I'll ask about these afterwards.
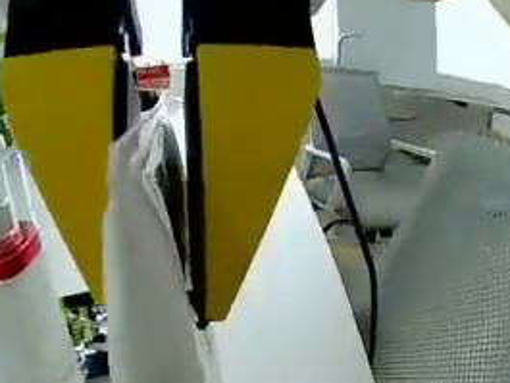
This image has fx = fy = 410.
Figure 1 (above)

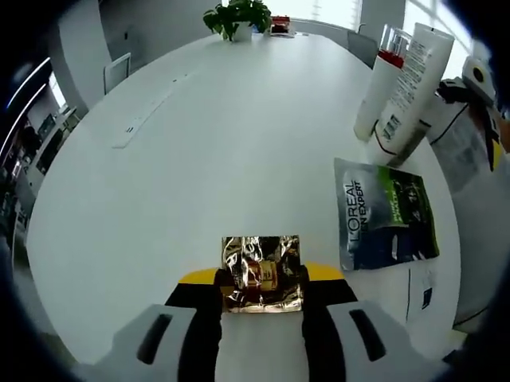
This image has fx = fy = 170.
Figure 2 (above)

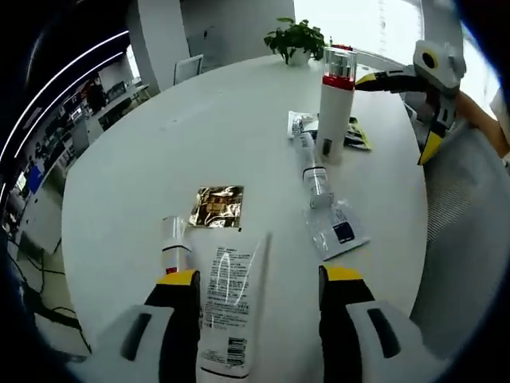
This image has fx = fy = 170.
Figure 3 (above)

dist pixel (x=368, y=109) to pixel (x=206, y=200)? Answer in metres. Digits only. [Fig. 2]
0.213
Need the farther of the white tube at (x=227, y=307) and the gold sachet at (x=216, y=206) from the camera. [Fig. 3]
gold sachet
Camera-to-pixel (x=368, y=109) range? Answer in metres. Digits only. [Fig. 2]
0.157
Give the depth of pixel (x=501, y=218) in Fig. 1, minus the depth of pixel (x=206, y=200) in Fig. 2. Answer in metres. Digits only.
0.079
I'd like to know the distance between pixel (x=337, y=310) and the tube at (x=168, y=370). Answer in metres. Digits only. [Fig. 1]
0.276
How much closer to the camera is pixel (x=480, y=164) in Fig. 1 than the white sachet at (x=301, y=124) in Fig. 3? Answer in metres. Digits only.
0.055
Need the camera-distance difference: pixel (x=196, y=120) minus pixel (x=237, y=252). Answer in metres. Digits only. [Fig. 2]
0.095
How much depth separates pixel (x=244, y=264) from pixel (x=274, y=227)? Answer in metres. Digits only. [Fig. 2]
0.022
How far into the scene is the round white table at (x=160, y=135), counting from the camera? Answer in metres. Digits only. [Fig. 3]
0.354
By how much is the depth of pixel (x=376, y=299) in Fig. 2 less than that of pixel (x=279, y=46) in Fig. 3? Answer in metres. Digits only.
0.580
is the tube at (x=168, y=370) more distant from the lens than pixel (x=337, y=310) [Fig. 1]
no
